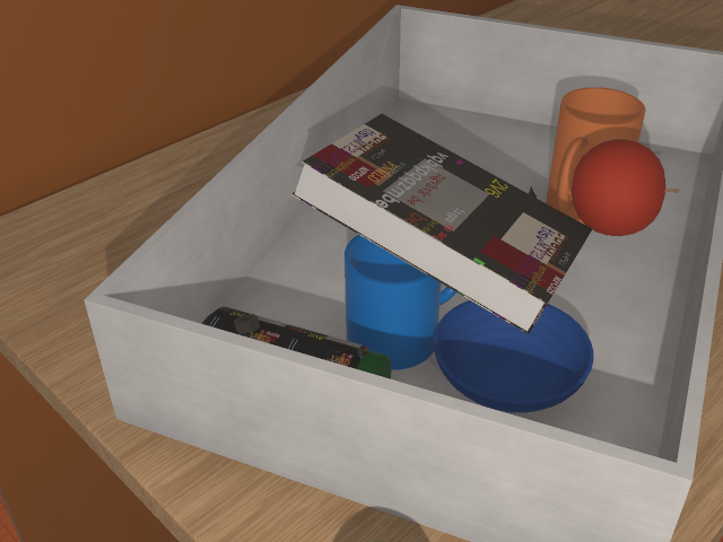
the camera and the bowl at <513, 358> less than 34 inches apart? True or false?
True.
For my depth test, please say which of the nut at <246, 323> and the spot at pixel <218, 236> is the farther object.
The spot at pixel <218, 236>.
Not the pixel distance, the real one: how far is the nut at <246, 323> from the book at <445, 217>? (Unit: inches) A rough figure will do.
7 inches.
